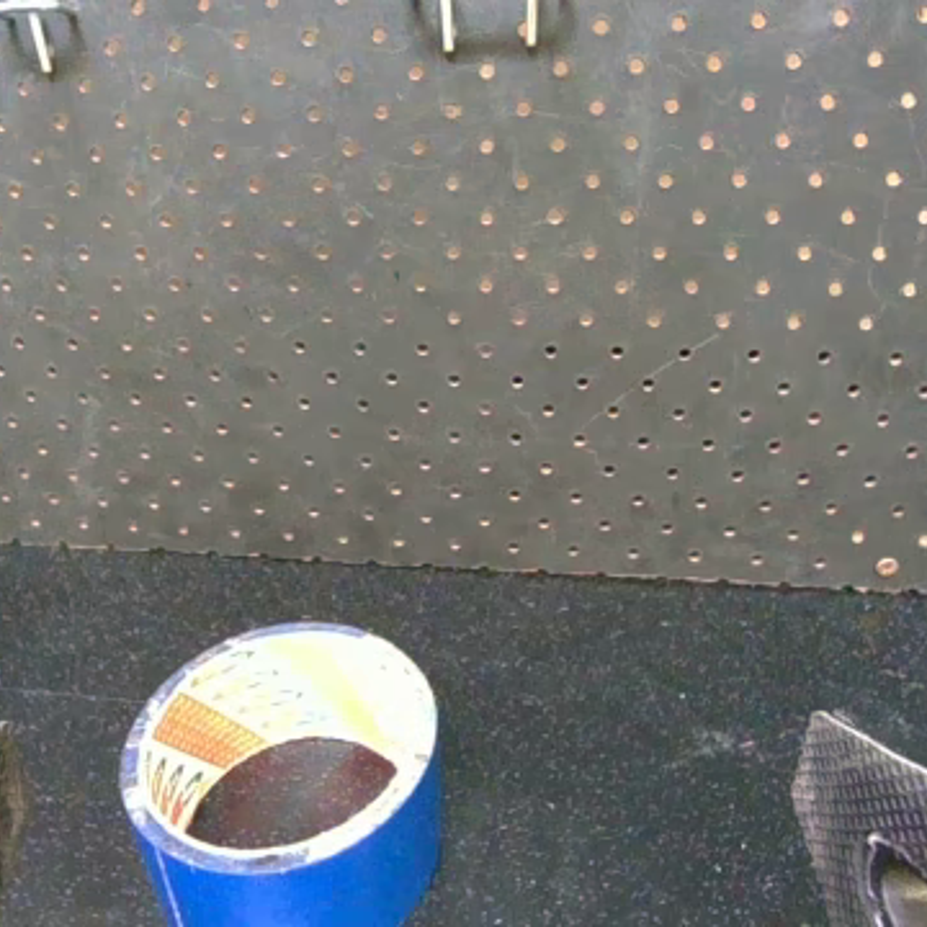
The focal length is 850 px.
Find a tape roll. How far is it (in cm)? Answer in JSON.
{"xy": [251, 874], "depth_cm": 19.8}
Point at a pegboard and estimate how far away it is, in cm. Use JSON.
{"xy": [727, 292], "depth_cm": 31.4}
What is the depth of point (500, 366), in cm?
34.2
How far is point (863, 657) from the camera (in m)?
0.324
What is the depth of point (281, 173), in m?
0.325
